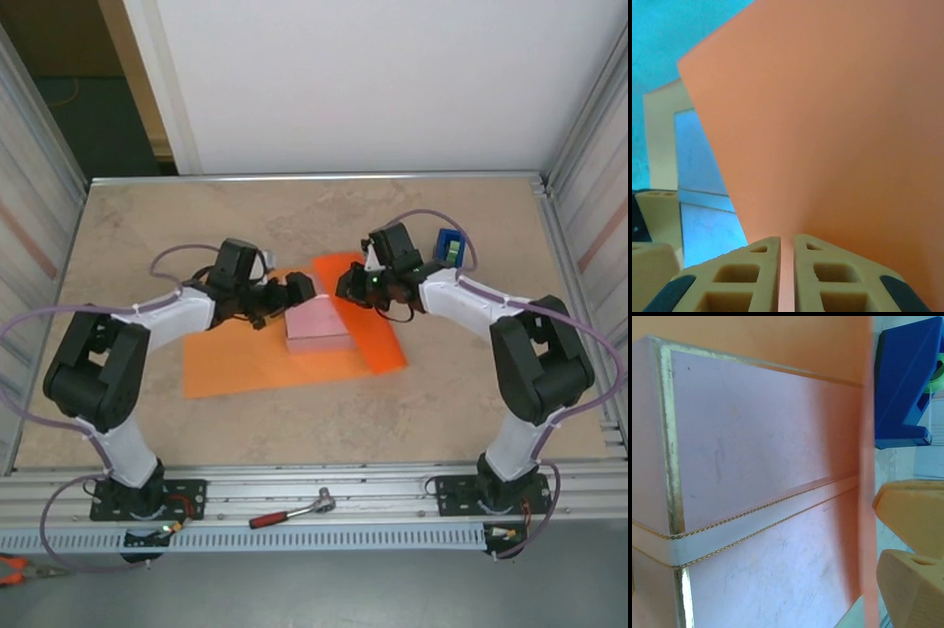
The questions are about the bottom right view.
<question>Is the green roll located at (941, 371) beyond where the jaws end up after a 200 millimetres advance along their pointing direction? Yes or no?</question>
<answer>Yes.</answer>
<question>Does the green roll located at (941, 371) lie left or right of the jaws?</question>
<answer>right</answer>
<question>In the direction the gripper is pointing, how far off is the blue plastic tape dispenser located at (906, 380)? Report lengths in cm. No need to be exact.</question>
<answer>Approx. 25 centimetres.</answer>
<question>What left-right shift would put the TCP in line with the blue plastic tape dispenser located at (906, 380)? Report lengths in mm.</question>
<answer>186 millimetres to the right to line up with the blue plastic tape dispenser located at (906, 380).</answer>
